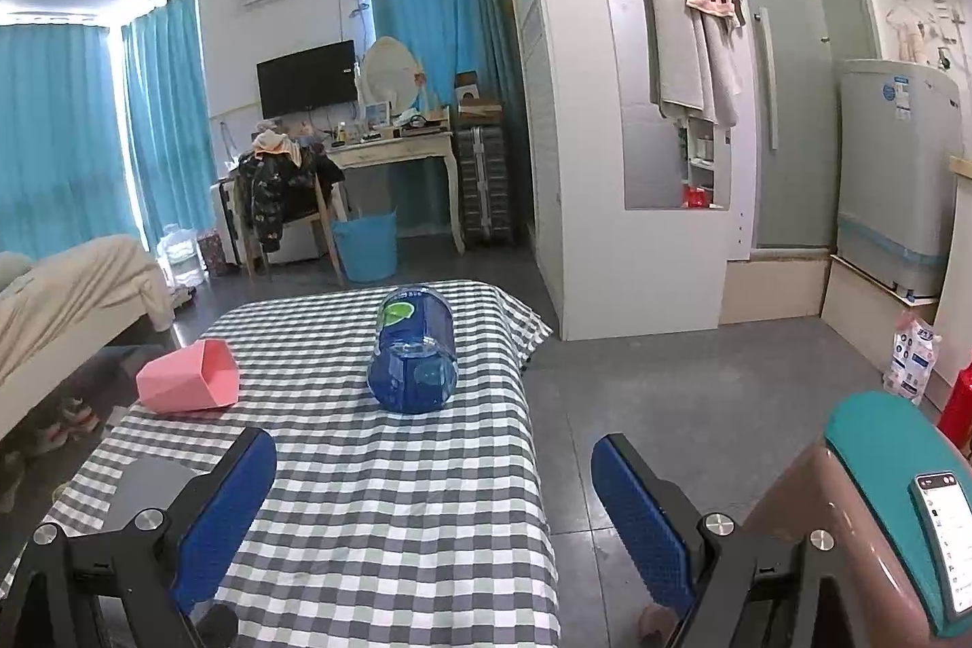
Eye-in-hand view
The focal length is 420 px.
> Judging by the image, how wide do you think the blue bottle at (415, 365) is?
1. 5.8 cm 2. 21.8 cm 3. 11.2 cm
1
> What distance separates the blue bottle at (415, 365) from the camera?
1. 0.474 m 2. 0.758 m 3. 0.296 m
3
